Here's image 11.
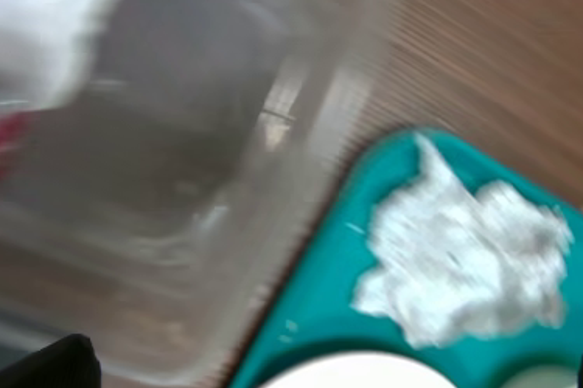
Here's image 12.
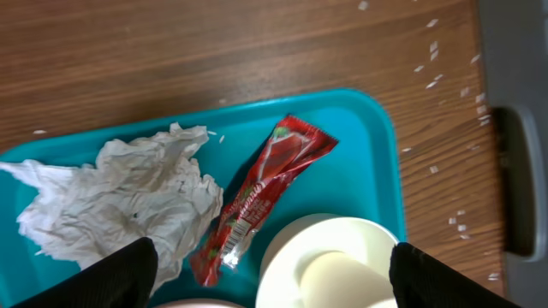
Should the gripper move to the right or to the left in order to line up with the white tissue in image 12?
left
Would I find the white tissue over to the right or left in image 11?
right
